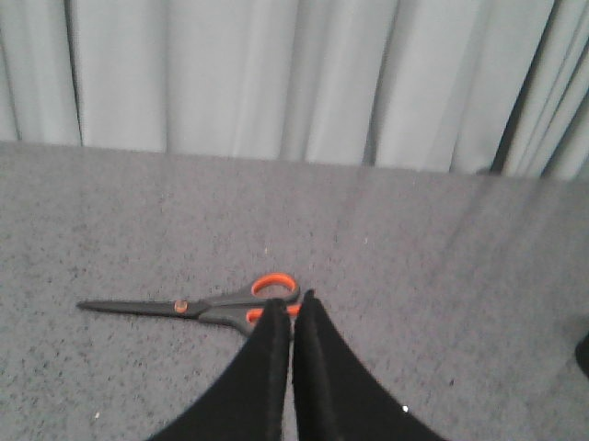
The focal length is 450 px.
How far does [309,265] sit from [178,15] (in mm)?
345

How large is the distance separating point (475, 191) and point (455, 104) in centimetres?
13.5

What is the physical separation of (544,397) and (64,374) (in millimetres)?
372

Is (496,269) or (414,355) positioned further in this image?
(496,269)

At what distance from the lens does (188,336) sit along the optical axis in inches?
14.34

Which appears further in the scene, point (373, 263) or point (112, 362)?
point (373, 263)

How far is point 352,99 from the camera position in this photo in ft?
2.080

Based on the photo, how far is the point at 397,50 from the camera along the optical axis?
632 millimetres

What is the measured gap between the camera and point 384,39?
0.603 m

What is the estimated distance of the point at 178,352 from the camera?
0.350 metres

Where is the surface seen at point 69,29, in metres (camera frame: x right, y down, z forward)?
(-0.254, -0.194, 0.516)

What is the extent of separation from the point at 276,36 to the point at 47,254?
349 mm

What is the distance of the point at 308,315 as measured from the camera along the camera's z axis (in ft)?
0.332

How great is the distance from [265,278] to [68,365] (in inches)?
6.76

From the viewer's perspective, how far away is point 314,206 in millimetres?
567

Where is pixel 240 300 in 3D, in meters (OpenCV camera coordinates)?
(-0.047, 0.086, 0.393)

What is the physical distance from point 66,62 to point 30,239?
223mm

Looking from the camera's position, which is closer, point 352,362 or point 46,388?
point 352,362

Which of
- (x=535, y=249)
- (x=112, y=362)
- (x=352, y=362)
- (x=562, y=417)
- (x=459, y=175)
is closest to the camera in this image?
(x=352, y=362)

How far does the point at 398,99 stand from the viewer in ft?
2.154

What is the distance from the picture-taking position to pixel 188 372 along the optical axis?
1.105ft

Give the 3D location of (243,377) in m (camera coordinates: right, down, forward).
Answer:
(-0.009, 0.030, 0.077)

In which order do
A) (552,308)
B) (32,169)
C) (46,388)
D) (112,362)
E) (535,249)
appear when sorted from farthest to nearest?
(535,249) > (32,169) > (552,308) > (112,362) > (46,388)
